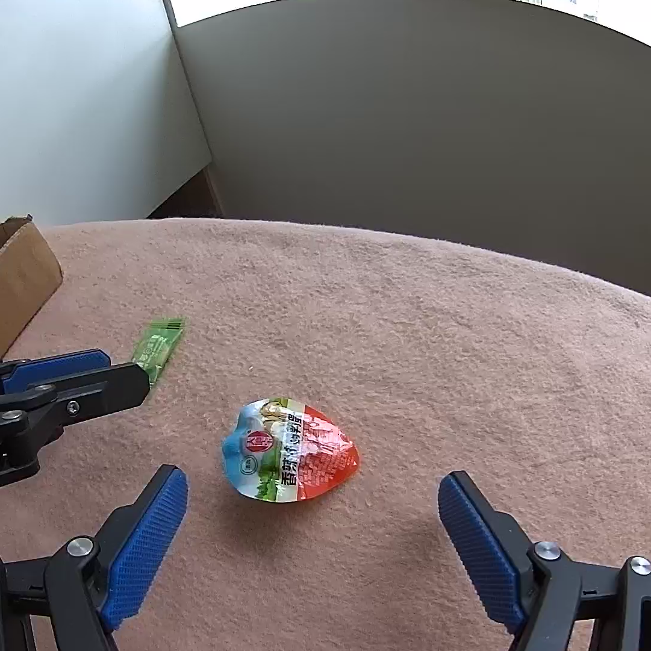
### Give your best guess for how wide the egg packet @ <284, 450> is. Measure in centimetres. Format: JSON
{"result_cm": 4.7}

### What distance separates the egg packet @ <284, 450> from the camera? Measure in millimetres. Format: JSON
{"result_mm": 124}

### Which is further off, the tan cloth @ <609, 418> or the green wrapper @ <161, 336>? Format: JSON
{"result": "green wrapper"}

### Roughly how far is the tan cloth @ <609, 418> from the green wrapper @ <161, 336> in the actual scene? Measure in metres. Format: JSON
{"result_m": 0.222}

